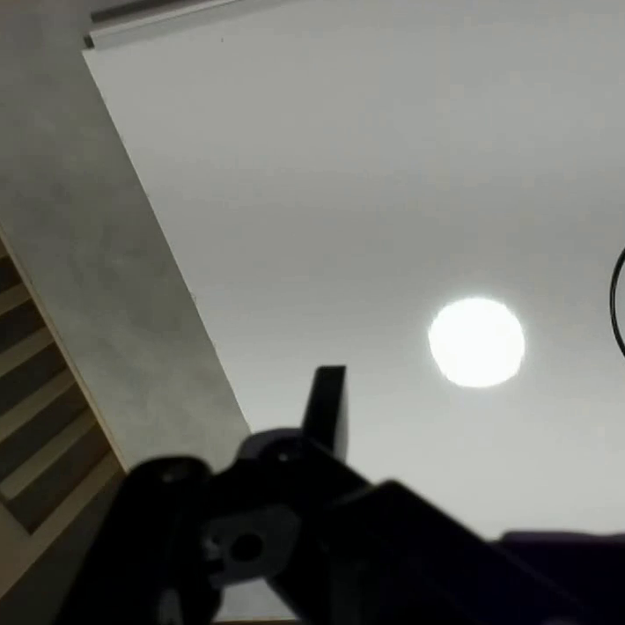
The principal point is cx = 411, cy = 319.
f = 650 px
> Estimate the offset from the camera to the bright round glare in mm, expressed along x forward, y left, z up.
(587, -61, -16)
